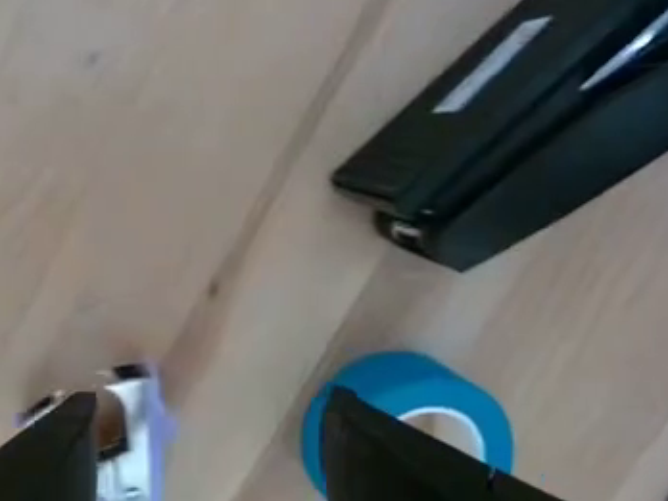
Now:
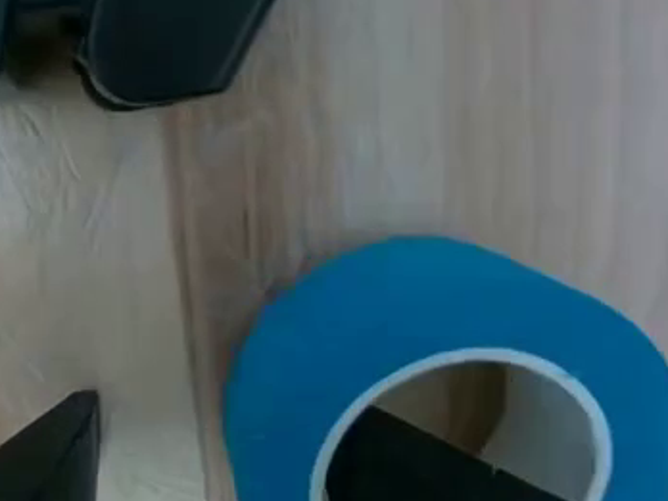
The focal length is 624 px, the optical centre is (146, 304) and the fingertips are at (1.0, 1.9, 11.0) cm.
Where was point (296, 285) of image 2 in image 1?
[357, 362]
